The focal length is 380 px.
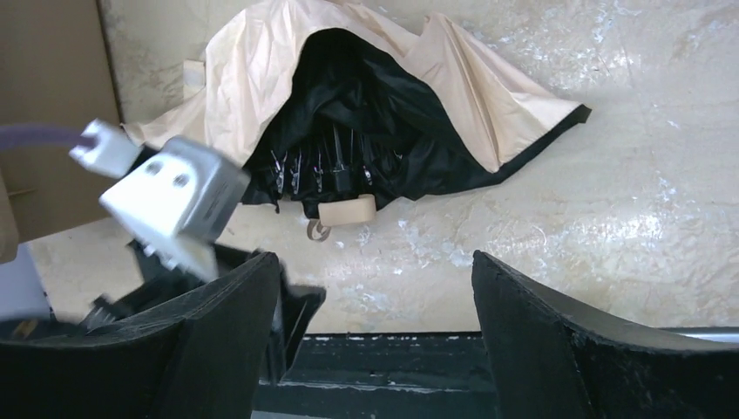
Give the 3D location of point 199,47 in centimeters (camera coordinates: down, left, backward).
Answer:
(-18.8, 19.9, -42.1)

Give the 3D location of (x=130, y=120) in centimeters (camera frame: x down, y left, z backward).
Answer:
(-12.2, 31.6, -48.0)

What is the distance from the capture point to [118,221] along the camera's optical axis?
53.2cm

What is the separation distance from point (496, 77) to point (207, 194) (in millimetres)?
218

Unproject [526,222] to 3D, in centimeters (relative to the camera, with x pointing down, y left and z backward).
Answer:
(0.7, -13.8, -34.7)

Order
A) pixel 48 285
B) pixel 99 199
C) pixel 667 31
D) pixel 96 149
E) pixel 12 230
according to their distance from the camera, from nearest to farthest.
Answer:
pixel 96 149
pixel 667 31
pixel 12 230
pixel 99 199
pixel 48 285

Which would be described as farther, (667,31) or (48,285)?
(48,285)

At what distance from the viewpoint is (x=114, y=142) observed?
17.5 cm

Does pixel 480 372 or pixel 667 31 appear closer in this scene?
pixel 667 31

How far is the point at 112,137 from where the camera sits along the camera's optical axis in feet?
0.567

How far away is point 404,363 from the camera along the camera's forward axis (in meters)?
0.423

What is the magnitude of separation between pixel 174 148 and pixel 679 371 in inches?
7.76

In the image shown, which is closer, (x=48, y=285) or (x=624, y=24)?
(x=624, y=24)

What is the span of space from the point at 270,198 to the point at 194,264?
19.6cm

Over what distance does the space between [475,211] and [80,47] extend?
0.475m

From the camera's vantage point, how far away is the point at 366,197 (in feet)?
1.168

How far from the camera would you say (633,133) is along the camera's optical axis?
0.303 meters

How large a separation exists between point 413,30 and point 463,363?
0.332 m

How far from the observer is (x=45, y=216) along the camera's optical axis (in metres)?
0.390

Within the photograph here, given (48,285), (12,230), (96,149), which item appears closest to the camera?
(96,149)

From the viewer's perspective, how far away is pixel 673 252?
313mm

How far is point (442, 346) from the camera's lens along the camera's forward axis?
1.318ft

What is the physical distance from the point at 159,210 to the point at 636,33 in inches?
13.72
